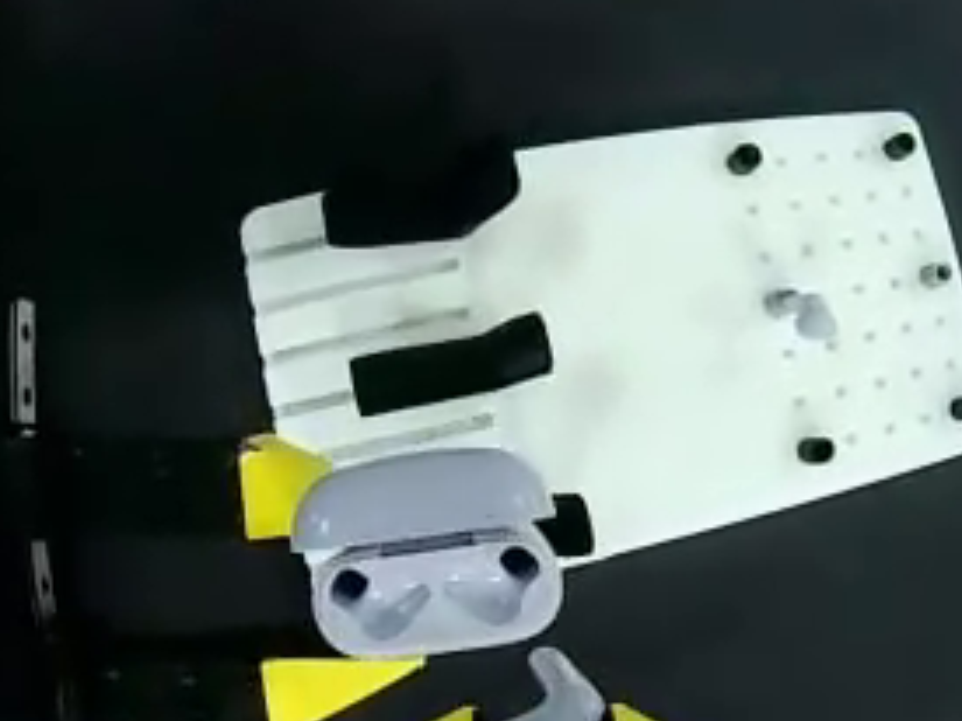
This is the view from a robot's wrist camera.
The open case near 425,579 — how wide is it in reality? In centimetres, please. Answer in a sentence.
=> It measures about 4.7 centimeters.
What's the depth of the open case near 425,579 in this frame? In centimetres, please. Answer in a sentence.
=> It's about 14.0 centimeters away.
